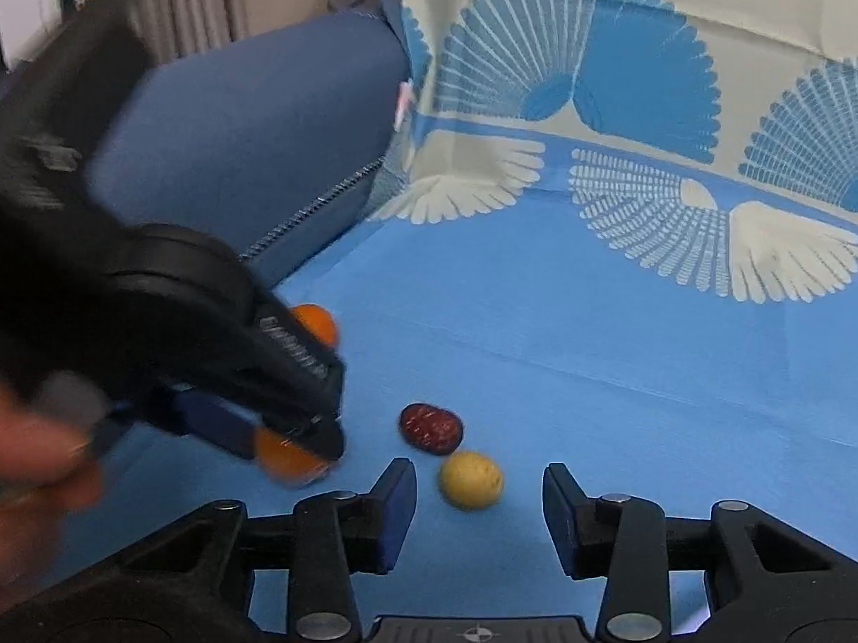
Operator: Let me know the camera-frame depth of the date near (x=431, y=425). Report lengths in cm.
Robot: Its depth is about 25.4 centimeters.
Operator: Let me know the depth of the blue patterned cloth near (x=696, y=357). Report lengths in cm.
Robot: Its depth is about 30.5 centimeters.
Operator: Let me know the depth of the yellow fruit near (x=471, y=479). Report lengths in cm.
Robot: Its depth is about 22.8 centimeters.
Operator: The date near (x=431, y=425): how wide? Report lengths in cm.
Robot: Best guess: 2.3 centimeters.
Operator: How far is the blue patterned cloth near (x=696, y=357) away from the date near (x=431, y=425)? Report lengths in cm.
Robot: I'd say 16.8 centimeters.
